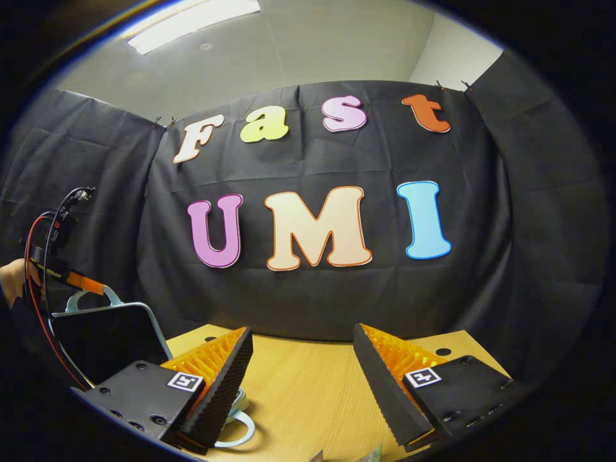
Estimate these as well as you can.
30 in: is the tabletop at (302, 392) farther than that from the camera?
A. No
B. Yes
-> A
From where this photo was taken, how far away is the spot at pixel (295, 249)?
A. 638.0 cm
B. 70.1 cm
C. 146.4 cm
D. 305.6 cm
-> B
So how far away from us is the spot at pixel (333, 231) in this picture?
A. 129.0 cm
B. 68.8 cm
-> B
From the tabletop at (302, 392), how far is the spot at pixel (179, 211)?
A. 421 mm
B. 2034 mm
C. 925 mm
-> C
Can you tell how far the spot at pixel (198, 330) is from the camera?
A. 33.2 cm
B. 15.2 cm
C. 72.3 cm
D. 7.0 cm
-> C
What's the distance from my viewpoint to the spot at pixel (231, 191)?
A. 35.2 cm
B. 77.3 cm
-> B
